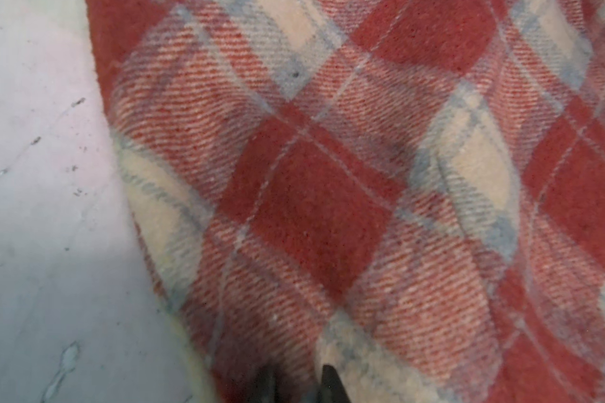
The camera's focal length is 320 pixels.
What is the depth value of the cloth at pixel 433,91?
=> approximately 11.2 cm
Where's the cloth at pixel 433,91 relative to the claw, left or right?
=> right
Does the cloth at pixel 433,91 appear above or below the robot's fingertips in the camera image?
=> above
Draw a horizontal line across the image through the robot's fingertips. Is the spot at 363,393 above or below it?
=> below
